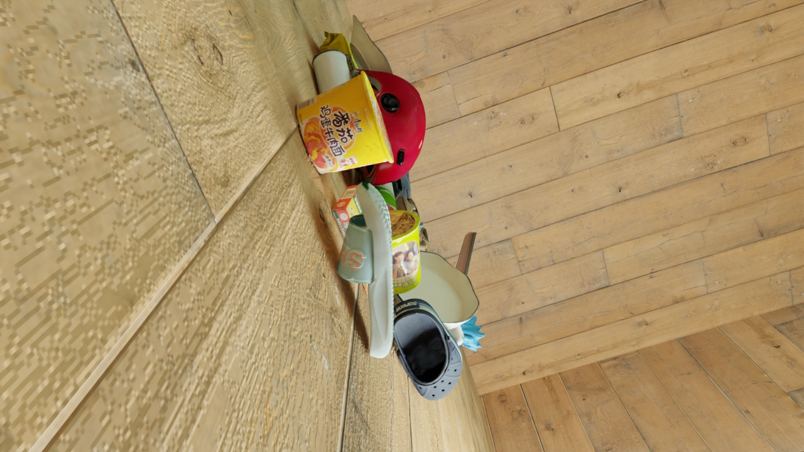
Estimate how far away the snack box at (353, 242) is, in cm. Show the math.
Edge pixels: (349, 186), (356, 283)
Physical span parallel to the image plane ≈ 15.2 cm
Span in pixels = √((356 − 349)² + (283 − 186)²) = 97 px
Focal length ≈ 580 px
Distance = focal length × physical span / span in pixels = 580 × 15.2 / 97 = 90.9 cm
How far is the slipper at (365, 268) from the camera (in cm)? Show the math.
Edge pixels: (362, 182), (369, 354)
Physical span parallel to the image plane ≈ 23.1 cm
Span in pixels = √((369 − 362)² + (354 − 182)²) = 172 px
Distance = focal length × physical span / span in pixels = 580 × 23.1 / 172 = 77.9 cm
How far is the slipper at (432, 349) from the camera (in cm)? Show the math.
Edge pixels: (396, 303), (452, 390)
Physical span parallel to the image plane ≈ 18.5 cm
Span in pixels = √((452 − 396)² + (390 − 303)²) = 103 px
Distance = focal length × physical span / span in pixels = 580 × 18.5 / 103 = 104.2 cm
